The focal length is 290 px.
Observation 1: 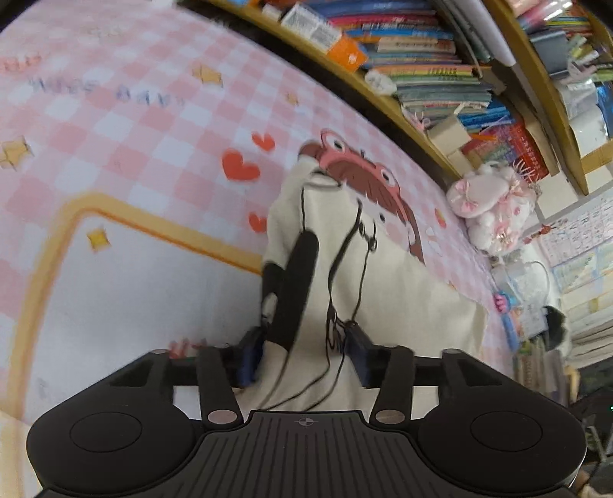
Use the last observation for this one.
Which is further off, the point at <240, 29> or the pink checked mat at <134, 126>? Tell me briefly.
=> Looks like the point at <240, 29>.
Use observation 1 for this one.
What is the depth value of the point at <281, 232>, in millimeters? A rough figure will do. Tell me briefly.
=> About 157mm.
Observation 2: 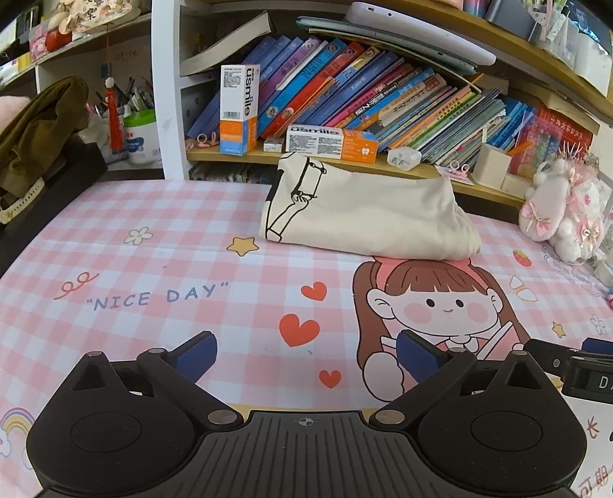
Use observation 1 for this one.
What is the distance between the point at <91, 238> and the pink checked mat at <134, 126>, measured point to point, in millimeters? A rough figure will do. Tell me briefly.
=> About 97mm, straight-line.
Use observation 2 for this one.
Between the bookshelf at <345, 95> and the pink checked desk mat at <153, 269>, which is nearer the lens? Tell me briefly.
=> The pink checked desk mat.
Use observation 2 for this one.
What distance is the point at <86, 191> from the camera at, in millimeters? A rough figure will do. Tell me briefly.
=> Estimated at 406mm.
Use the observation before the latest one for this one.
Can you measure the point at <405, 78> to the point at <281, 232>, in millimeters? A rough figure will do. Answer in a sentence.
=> I get 467mm.
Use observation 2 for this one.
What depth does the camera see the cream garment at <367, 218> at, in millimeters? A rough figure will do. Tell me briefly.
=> 305mm or so.
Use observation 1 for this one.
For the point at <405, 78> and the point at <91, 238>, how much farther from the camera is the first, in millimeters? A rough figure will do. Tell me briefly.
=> Roughly 298mm.
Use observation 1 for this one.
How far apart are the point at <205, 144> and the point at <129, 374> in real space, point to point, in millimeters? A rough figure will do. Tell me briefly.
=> Approximately 186mm.
